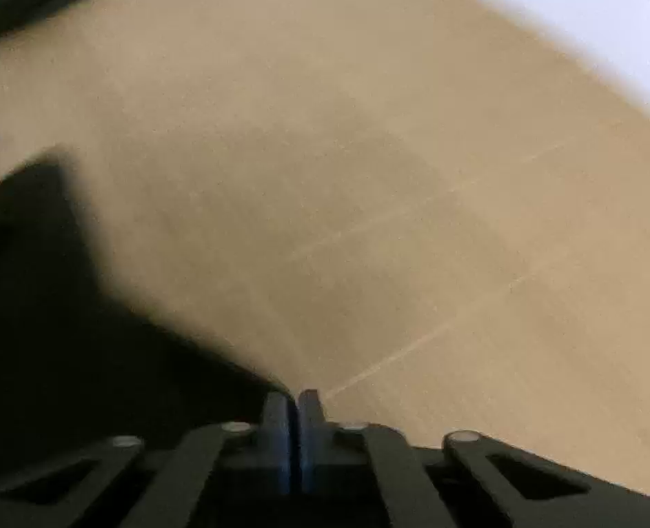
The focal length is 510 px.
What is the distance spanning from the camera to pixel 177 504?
0.07 m

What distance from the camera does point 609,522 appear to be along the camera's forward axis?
61 millimetres

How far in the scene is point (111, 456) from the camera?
0.08m

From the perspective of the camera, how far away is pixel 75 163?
0.23 metres

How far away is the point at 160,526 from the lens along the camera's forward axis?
0.06 meters
